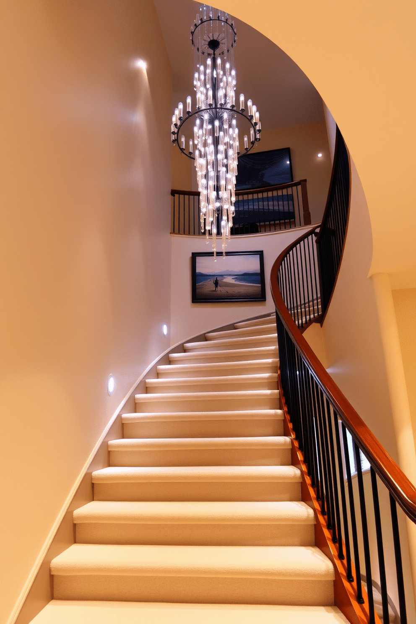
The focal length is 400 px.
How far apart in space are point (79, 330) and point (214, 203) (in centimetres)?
265

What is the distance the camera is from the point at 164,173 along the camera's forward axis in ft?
20.0

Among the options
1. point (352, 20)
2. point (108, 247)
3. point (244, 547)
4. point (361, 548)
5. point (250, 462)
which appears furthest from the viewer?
point (361, 548)

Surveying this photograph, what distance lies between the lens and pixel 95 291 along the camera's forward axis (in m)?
3.30

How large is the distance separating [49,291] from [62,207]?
637mm

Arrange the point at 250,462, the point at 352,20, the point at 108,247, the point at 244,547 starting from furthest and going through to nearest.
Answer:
the point at 108,247
the point at 250,462
the point at 244,547
the point at 352,20

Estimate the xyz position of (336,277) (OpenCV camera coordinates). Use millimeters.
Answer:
(1430, -384, 4453)

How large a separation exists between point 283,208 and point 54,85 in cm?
624

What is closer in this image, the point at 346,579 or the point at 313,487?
the point at 346,579

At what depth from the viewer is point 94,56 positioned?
349 cm

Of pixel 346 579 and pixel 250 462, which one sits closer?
pixel 346 579

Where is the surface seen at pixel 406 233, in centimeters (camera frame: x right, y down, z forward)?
(141, -56, 285)

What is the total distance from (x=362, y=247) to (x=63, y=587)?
123 inches

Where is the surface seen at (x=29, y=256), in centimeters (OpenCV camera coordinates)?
(-104, -32, 234)

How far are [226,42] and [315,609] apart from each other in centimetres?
729

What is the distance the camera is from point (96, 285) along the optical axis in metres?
3.34

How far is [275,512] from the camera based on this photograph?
97.0 inches

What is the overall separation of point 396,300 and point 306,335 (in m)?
1.64

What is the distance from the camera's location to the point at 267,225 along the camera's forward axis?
942 centimetres

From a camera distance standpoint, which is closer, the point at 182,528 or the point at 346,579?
the point at 346,579

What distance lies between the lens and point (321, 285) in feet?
17.8

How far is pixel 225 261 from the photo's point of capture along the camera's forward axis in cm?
705

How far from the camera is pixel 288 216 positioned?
880 cm
